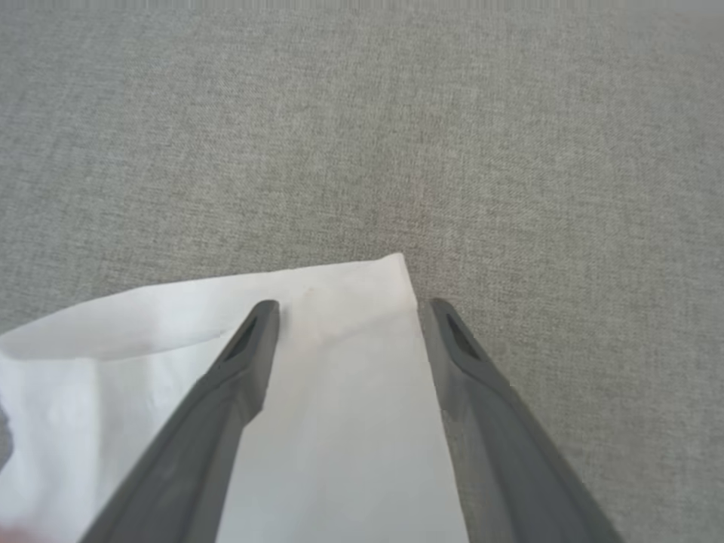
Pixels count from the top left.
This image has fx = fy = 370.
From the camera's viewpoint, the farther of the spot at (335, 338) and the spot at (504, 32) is the spot at (504, 32).
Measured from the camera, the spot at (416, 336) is 4.3 in away.
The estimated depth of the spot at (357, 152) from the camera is 4.9 in.
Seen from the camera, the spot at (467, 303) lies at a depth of 4.4 in.
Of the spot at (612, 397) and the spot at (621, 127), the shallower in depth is the spot at (612, 397).
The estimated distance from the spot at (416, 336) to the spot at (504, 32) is 4.8 in.
